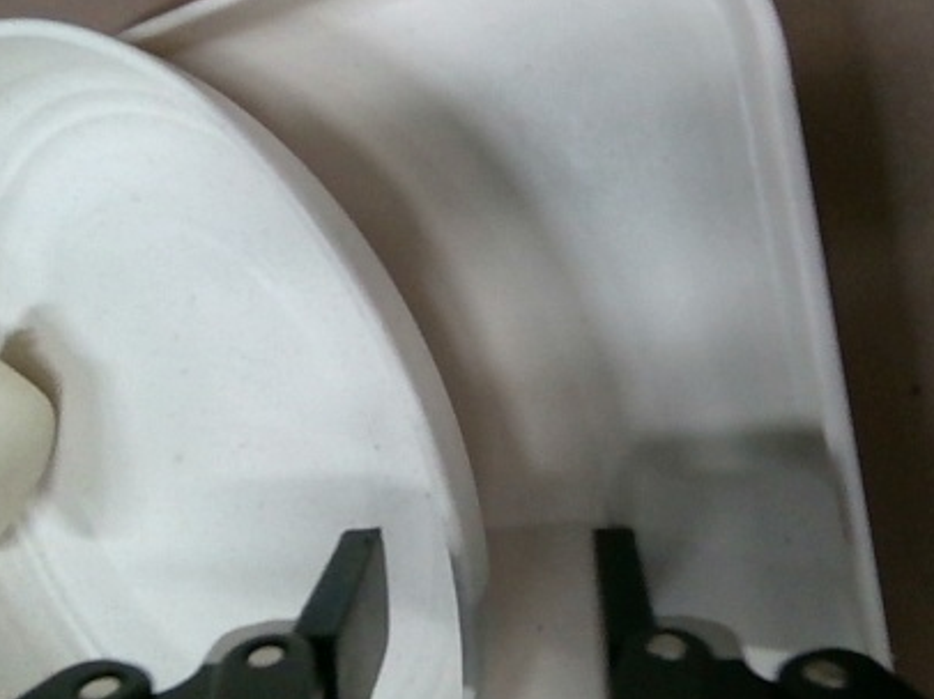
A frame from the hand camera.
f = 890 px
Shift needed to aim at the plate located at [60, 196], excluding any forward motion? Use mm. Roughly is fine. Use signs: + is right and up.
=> [-106, +67]
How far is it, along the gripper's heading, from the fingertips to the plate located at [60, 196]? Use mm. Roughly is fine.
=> 58
